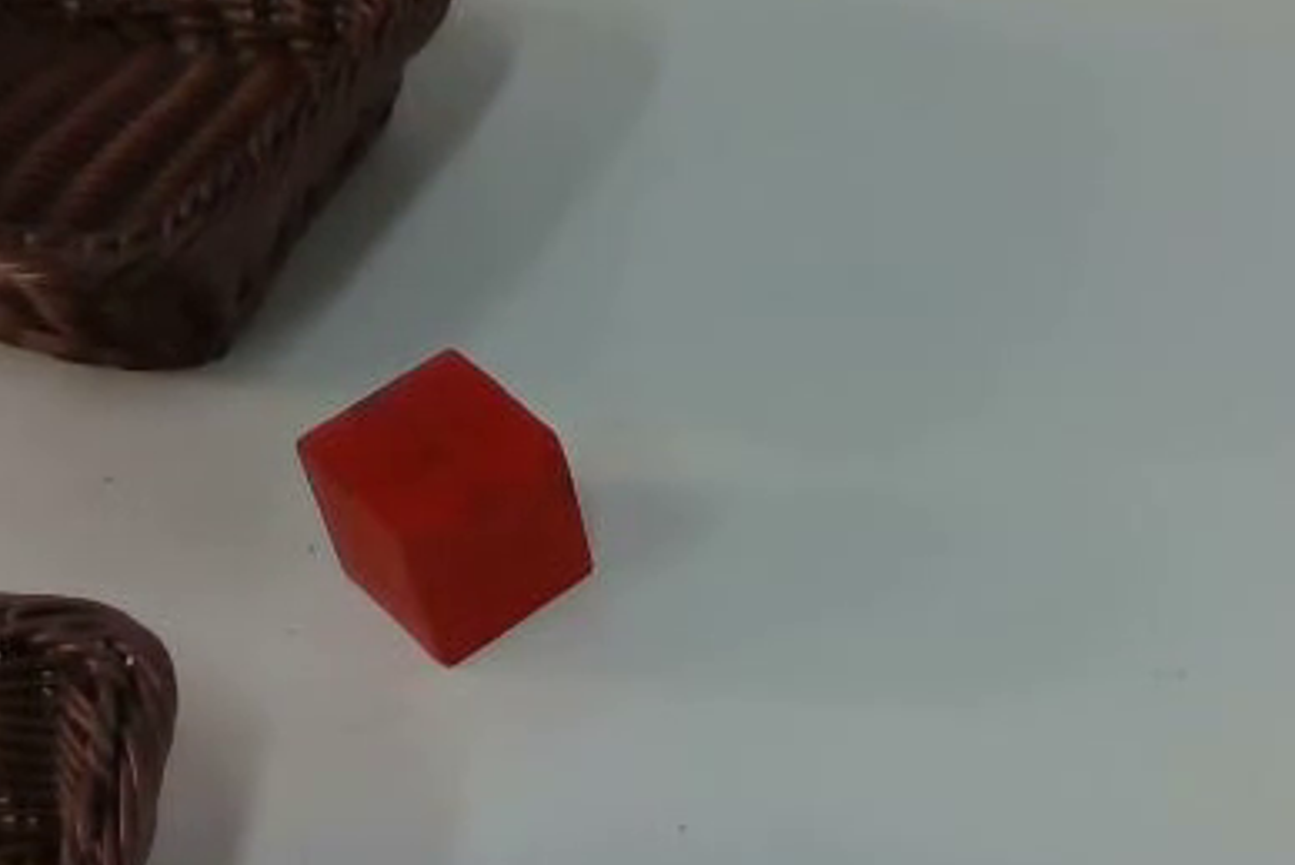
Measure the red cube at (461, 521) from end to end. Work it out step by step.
Actual size ≈ 6.6 cm
Edges: (382, 388), (518, 618)
Apparent size = sqrt((518 - 382)^2 + (618 - 388)^2) = 267 px
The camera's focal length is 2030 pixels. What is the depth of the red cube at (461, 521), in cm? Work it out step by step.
Distance = focal length * actual size / apparent size = 2030 * 6.6 / 267 = 50.2 cm
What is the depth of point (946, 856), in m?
0.461
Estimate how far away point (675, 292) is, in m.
0.598
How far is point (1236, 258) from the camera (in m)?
0.587
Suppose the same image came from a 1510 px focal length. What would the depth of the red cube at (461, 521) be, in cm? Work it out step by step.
Distance = focal length * actual size / apparent size = 1510 * 6.6 / 267 = 37.3 cm
